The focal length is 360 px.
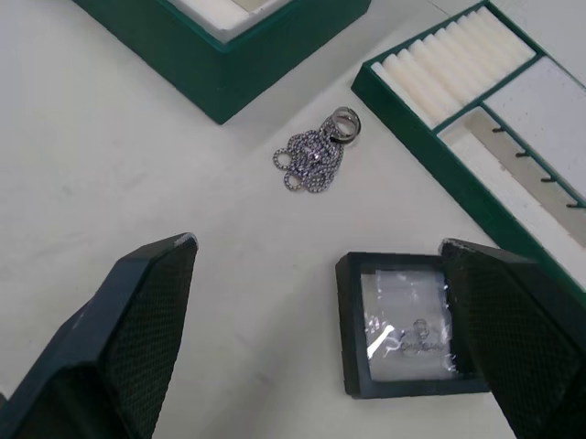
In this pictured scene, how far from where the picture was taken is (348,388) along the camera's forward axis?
170 mm

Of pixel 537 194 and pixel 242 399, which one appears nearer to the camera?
pixel 242 399

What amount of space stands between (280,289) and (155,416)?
0.12 meters

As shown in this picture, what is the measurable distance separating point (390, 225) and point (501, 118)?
11.0 centimetres

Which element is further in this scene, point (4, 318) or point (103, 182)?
point (103, 182)

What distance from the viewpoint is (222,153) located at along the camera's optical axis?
0.21m

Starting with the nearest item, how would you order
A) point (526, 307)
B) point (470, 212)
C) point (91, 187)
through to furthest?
point (526, 307)
point (91, 187)
point (470, 212)

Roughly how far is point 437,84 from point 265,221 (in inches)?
6.02

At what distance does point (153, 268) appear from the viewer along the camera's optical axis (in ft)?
0.23

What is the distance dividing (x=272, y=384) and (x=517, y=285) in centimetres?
13.1

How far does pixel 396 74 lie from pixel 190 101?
0.437 feet

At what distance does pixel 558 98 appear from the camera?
0.26 metres

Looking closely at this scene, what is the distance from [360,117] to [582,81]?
23.7 cm

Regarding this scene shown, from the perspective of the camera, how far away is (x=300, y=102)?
9.20 inches

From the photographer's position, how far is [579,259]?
236 millimetres

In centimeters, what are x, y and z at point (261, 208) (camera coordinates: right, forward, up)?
(-1.8, 20.1, 0.5)

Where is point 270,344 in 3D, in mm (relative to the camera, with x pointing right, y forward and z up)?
(-11, 176, -63)

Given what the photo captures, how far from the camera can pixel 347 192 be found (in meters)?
0.22

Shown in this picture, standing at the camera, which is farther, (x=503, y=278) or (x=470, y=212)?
(x=470, y=212)

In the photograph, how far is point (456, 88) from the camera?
9.56 inches

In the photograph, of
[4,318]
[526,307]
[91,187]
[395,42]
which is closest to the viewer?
[526,307]

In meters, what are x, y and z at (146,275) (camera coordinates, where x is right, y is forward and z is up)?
(-0.028, 0.069, -0.011)

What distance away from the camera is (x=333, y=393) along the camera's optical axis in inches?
6.83
